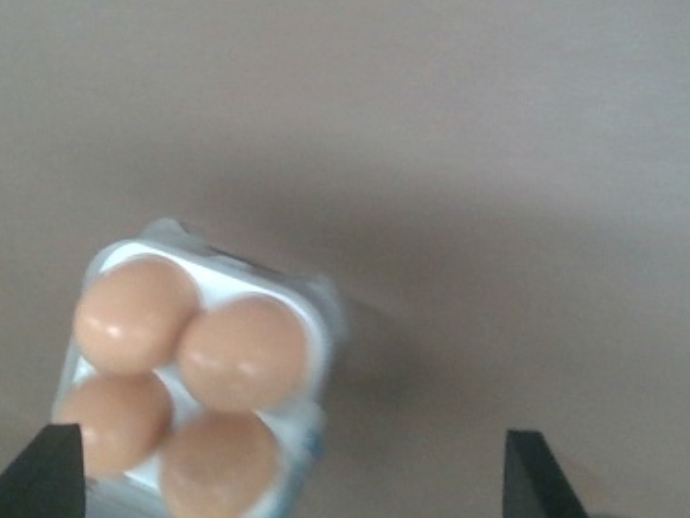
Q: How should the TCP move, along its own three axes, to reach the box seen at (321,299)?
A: 0.2 centimetres right; 0.0 centimetres up; 12.1 centimetres forward
